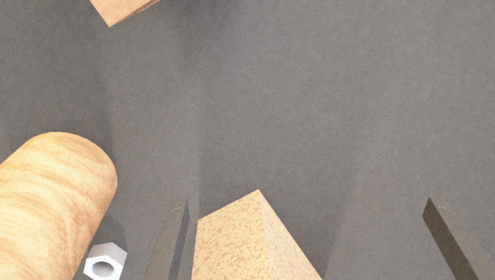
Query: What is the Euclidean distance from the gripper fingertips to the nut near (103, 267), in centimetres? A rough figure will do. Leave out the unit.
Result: 11
